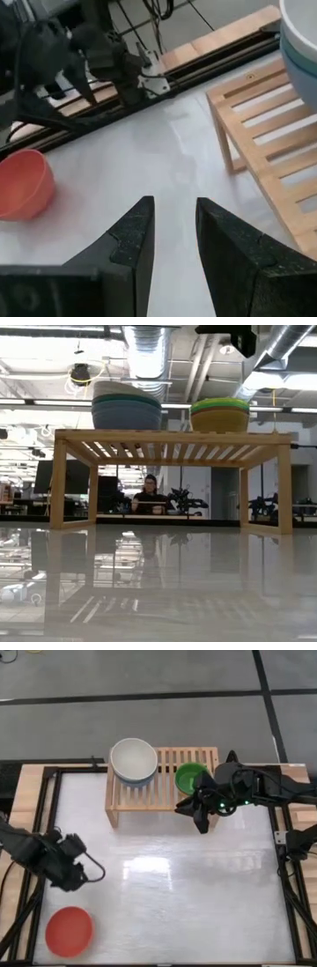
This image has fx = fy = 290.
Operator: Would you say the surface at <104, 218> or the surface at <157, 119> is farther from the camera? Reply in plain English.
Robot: The surface at <157, 119> lies farther out.
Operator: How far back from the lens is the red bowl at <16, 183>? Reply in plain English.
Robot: Roughly 602 millimeters from the viewpoint.
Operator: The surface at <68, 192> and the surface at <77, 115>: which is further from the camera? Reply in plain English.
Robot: I think the surface at <77, 115>.
